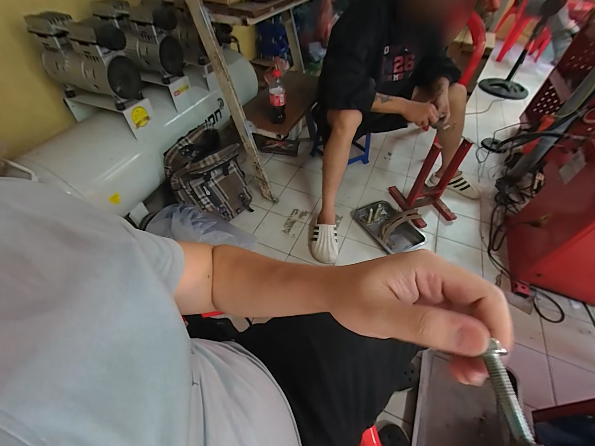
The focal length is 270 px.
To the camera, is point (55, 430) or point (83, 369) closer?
point (55, 430)

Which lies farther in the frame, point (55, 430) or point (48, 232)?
point (48, 232)

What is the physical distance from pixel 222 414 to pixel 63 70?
3.322 ft

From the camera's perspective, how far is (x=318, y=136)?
1.498 metres

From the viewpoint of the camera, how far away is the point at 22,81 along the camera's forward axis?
76.8 centimetres

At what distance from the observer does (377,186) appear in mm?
1430

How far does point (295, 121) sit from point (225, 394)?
968 millimetres

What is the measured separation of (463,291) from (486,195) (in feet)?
5.006

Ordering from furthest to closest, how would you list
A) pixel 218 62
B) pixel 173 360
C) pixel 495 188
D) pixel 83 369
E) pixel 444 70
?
pixel 495 188
pixel 444 70
pixel 218 62
pixel 173 360
pixel 83 369

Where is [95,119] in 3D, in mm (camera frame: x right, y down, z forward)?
(-665, -341, 878)

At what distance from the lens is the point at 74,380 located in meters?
0.154

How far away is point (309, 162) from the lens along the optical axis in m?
1.540

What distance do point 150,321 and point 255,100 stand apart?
3.640 ft

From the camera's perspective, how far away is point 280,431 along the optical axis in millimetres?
287

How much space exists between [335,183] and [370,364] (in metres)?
0.769

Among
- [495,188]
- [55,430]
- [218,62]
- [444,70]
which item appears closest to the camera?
[55,430]

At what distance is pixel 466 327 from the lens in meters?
0.133

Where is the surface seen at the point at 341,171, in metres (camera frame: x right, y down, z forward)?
(0.176, -0.206, 1.072)

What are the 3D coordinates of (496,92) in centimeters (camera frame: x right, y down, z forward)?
(153.9, -101.1, 206.1)

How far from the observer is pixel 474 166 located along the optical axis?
59.72 inches

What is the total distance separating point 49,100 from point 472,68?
1673 mm

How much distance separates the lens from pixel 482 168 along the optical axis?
5.034ft

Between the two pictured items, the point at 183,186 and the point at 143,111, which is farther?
the point at 183,186
